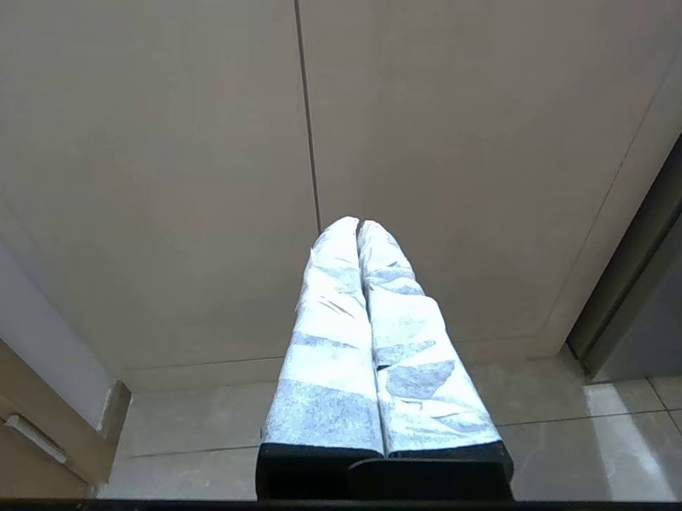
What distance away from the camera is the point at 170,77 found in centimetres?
51.1

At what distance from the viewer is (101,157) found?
1.856 ft

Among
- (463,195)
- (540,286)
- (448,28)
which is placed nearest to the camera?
(448,28)

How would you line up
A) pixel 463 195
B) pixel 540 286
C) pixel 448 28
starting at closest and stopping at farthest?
1. pixel 448 28
2. pixel 463 195
3. pixel 540 286

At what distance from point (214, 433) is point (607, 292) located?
2.650 ft

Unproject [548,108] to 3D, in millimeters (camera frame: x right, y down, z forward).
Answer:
(263, -188, 602)

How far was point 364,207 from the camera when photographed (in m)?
0.68

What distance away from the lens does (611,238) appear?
2.593 ft

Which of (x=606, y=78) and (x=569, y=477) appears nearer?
(x=606, y=78)

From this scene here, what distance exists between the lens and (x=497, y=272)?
0.82 metres

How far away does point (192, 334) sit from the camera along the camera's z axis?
0.84 meters

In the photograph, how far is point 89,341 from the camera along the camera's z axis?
81.4 cm

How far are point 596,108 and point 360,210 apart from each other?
333 millimetres

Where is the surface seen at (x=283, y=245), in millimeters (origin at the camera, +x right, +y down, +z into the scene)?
(-91, -15, 717)

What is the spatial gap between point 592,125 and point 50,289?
834 millimetres

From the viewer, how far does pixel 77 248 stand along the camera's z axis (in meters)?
0.66

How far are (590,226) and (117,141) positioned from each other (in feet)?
2.35

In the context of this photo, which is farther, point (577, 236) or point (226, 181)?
point (577, 236)

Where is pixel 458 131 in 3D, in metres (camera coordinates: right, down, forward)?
(0.151, -0.161, 0.611)

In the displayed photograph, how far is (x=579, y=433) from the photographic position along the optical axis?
0.92 meters

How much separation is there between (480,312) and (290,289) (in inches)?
14.75

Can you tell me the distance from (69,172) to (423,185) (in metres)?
0.47

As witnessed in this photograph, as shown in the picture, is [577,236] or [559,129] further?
[577,236]
